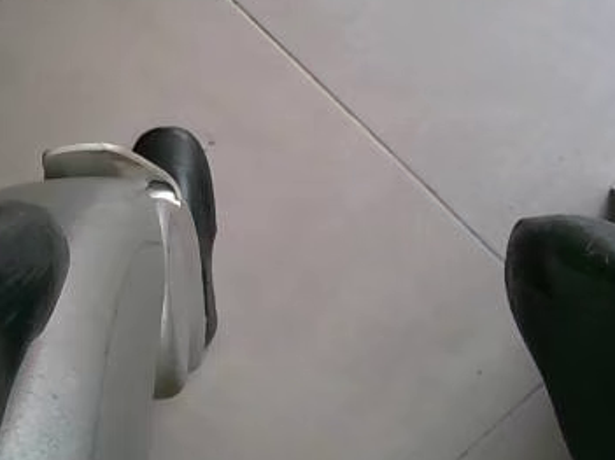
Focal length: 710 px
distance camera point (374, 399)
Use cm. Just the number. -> 66.5
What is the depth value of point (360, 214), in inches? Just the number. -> 24.9
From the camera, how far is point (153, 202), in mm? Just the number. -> 302
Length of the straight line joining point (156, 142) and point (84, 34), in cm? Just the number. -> 11.5
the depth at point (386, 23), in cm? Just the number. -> 60.0
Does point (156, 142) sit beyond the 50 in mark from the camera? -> No.
